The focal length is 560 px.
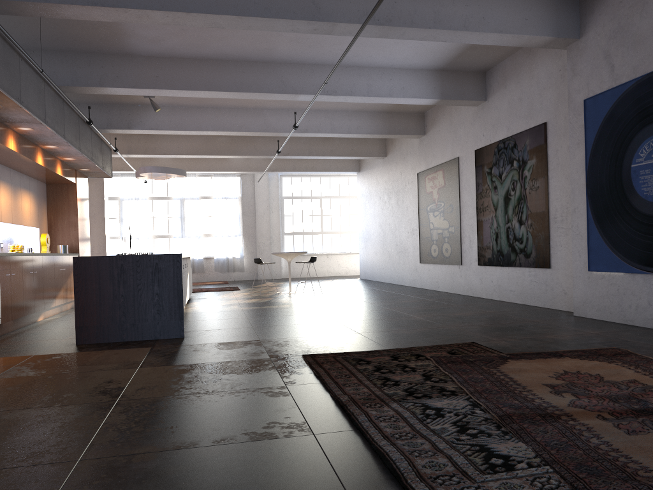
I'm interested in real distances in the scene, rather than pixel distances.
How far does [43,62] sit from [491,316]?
732 centimetres

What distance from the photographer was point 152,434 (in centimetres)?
296

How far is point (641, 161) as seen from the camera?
608cm

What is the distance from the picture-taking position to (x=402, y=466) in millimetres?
2331

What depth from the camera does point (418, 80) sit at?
9568 mm

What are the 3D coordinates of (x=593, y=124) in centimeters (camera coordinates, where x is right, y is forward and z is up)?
(293, 681, 161)

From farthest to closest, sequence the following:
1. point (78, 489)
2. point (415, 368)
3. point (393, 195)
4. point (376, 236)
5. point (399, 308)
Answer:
1. point (376, 236)
2. point (393, 195)
3. point (399, 308)
4. point (415, 368)
5. point (78, 489)

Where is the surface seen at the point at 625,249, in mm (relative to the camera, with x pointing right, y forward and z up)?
(3093, 6344, 92)

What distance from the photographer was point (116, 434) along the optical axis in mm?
2976

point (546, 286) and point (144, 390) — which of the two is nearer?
point (144, 390)

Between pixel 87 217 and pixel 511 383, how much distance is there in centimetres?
1083

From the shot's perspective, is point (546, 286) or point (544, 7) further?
point (546, 286)

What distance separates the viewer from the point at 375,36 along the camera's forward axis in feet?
22.1

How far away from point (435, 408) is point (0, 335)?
6.25m

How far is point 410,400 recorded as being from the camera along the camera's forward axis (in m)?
3.37

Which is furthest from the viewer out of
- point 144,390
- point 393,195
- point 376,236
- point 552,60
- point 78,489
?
point 376,236

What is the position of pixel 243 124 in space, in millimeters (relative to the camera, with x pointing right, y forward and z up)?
(-2233, 11742, 2756)

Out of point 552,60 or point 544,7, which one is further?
point 552,60

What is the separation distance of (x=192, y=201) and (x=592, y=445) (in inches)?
733

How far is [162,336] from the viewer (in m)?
6.38

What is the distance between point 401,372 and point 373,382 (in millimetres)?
356

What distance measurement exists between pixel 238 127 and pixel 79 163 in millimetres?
3127

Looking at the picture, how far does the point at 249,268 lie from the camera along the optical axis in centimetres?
2016
